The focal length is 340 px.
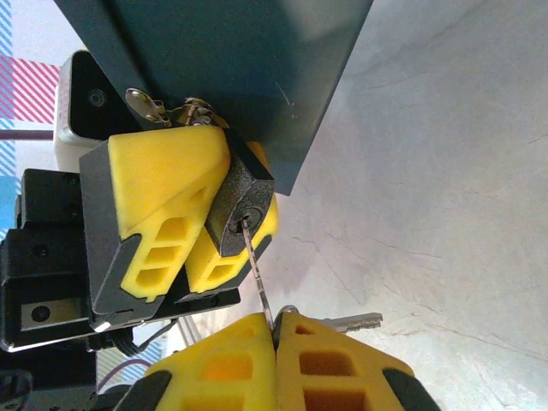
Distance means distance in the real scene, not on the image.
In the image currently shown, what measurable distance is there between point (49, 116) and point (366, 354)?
0.60 metres

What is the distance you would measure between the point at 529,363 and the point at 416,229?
69 millimetres

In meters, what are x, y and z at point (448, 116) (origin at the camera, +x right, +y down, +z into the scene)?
(0.084, -0.042, 0.157)

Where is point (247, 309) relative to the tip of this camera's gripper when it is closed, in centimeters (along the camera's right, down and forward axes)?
(-2.4, 7.2, 25.6)

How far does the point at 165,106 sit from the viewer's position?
115 mm

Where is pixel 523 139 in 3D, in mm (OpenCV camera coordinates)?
(99, -26, 129)

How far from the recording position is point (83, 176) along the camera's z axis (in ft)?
0.39

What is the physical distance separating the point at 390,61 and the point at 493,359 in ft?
0.51

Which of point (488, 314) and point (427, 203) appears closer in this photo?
point (488, 314)

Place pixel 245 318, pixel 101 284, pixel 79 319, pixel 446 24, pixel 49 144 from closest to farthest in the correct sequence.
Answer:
pixel 245 318, pixel 101 284, pixel 79 319, pixel 446 24, pixel 49 144

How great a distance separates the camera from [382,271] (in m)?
0.19

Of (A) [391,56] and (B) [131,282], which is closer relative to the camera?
(B) [131,282]

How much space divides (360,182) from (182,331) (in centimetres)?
47.6

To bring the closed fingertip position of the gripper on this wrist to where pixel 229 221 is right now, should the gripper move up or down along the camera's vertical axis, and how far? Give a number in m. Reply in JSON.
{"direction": "up", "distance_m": 0.031}

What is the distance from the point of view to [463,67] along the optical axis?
0.15 metres

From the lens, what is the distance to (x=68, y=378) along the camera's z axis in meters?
0.21

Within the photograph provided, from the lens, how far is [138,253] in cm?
10.2

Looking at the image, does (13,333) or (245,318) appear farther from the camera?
(13,333)

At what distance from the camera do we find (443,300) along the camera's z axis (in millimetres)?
157

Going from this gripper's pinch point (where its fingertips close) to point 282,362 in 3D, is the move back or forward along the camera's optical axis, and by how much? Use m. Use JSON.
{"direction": "back", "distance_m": 0.027}

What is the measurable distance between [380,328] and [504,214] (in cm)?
9.2

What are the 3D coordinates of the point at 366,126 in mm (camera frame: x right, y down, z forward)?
(59, -49, 204)

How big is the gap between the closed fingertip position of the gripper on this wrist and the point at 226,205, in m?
0.04

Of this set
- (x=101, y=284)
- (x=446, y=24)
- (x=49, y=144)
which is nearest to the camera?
(x=101, y=284)

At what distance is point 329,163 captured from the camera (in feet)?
0.77

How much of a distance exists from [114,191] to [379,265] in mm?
148

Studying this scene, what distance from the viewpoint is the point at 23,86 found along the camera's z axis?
494 mm
